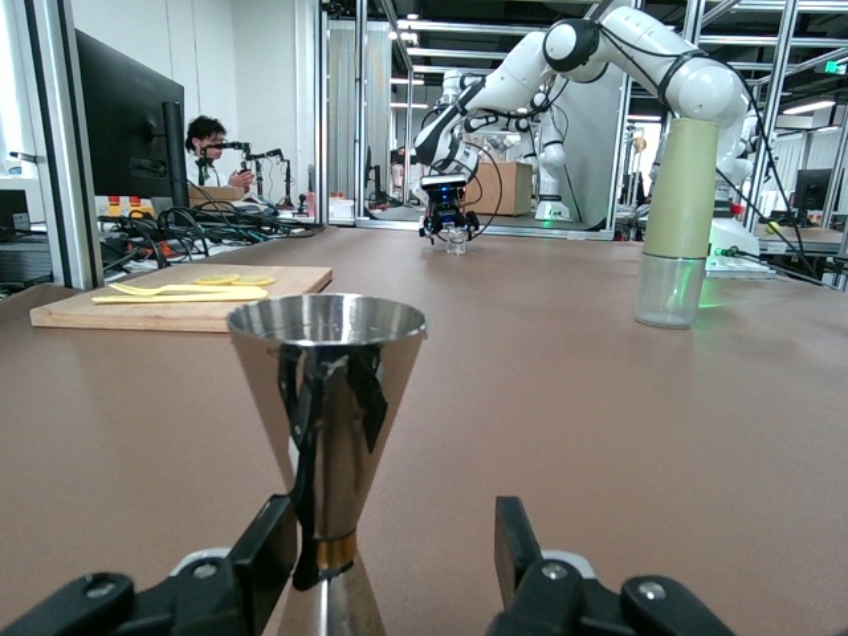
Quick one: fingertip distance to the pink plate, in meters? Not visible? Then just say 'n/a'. n/a
